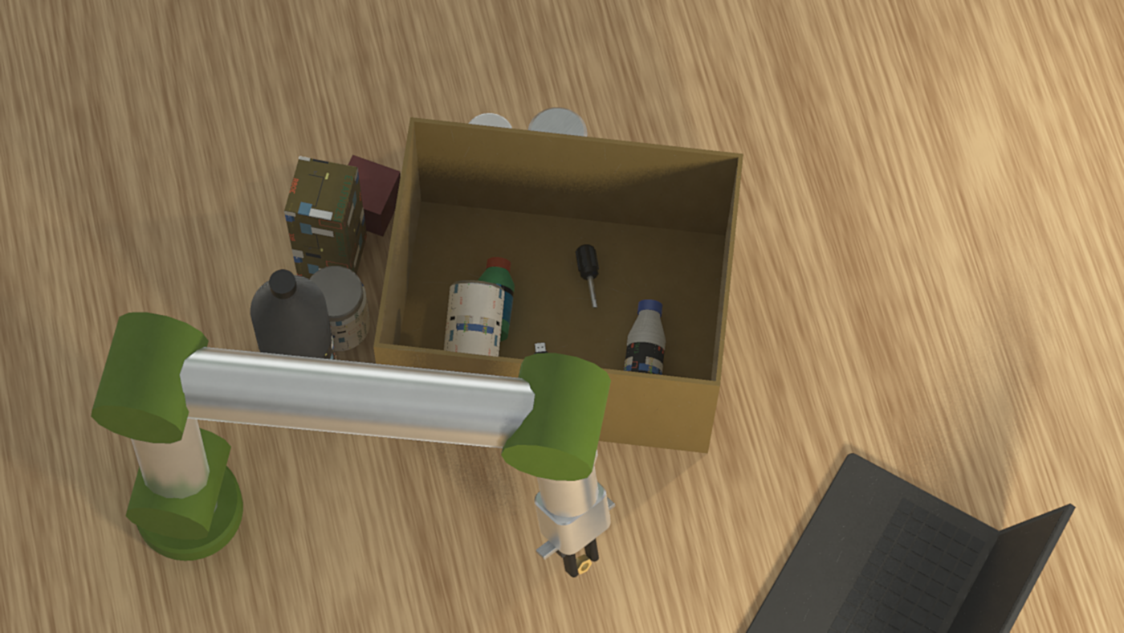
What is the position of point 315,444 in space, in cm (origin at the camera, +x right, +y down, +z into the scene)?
(-30.1, 15.6, 313.3)

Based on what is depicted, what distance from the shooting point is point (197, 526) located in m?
2.967

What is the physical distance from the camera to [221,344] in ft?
10.449

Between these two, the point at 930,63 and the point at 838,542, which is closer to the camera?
the point at 838,542

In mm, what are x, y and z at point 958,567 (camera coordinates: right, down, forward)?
(474, 300, 3066)

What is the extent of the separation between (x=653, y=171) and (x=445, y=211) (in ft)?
0.987

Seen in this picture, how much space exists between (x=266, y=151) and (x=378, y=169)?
0.172 meters

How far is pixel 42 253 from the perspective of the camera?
3231 mm

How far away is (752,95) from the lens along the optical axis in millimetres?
3333

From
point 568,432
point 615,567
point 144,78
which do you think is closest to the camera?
point 568,432

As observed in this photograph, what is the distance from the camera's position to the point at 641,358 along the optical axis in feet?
10.268

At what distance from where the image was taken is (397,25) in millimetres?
3369

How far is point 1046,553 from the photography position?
2.887 meters

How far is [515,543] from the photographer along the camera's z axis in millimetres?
3086

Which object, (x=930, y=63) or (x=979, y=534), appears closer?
(x=979, y=534)

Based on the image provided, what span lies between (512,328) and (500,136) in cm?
25.9

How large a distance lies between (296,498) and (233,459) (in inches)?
3.67
